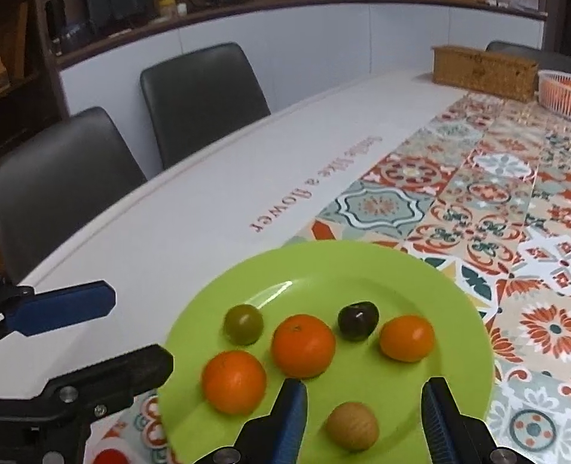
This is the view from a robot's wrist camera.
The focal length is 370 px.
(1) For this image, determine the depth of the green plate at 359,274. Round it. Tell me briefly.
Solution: That's 28 centimetres.
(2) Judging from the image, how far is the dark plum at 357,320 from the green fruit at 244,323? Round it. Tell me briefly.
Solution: Close to 8 centimetres.
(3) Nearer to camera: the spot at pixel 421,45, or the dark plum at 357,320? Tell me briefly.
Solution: That's the dark plum at 357,320.
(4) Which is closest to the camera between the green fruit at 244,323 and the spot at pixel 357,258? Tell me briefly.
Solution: The green fruit at 244,323 is the nearer one.
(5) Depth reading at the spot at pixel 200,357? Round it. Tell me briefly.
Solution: Looks like 24 centimetres.
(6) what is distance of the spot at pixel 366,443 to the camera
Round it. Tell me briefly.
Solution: I'd say 17 centimetres.
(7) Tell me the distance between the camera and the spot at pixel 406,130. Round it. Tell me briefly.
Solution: The camera is 56 centimetres from the spot at pixel 406,130.
